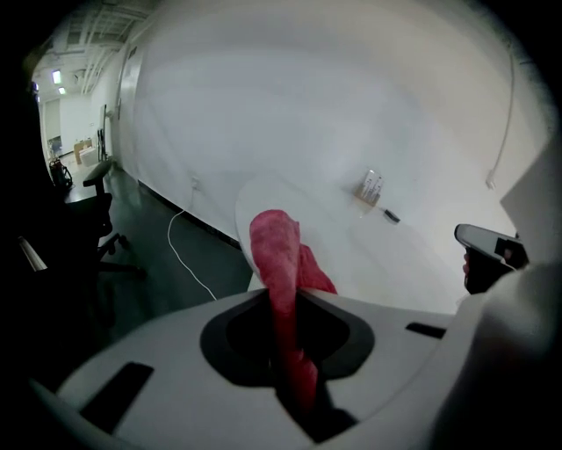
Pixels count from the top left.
Between the spot at pixel (169, 203) and the cloth located at (279, 264), the one that lies farther from the camera is the spot at pixel (169, 203).
Between the cloth located at (279, 264) and the spot at pixel (192, 221), the distance is 1.23 metres.
The depth of the spot at pixel (192, 221) is 1.04 metres.
The spot at pixel (225, 112) lies at roughly 0.54 metres from the camera.
In this image, the depth of the spot at pixel (178, 215) is roughly 1.04 metres.
Along the camera's viewing axis, the spot at pixel (262, 161) is 0.62 metres out.
